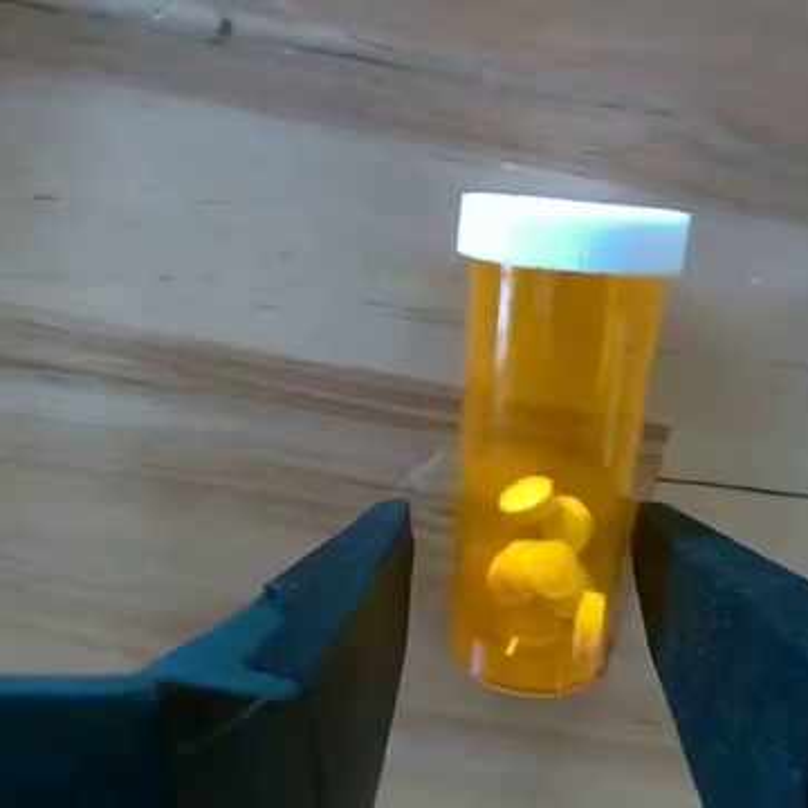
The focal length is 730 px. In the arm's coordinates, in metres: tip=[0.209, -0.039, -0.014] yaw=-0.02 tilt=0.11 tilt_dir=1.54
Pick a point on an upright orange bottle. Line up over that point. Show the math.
Upright orange bottle: pixel (559, 450)
Spot straight below the gripper: (536, 536)
Offset right in the picture: about 0.002 m
Offset up in the picture: about 0.017 m
Picture right, in the arm's axes = (cos(yaw), sin(yaw)) = (cos(-0.02), sin(-0.02)) = (1.000, -0.020)
Picture up, in the arm's axes = (-sin(yaw), cos(yaw)) = (0.020, 1.000)
Move = offset right * picture right + offset up * picture up = 0.002 * (1.000, -0.020) + 0.017 * (0.020, 1.000) = (0.002, 0.017) m
Target = tip + move = (0.209, -0.039) + (0.002, 0.017) = (0.211, -0.022) m
Length of the move = sqrt(0.002^2 + 0.017^2) = 0.017 m
Lined up before the move (within 0.02 m)? 0.017 < 0.02, so yes
